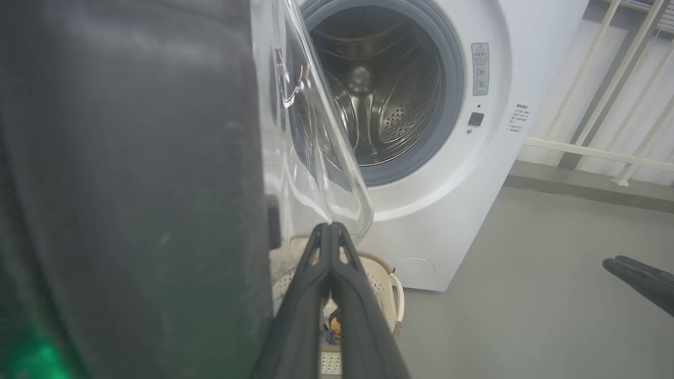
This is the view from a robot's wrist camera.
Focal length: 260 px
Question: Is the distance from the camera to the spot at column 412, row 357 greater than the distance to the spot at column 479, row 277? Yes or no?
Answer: No

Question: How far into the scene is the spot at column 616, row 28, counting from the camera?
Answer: 100.2 centimeters

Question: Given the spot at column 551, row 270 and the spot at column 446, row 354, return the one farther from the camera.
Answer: The spot at column 551, row 270

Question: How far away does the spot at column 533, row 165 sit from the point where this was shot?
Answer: 135.9 centimeters

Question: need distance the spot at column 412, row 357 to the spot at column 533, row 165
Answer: 129.5 centimeters

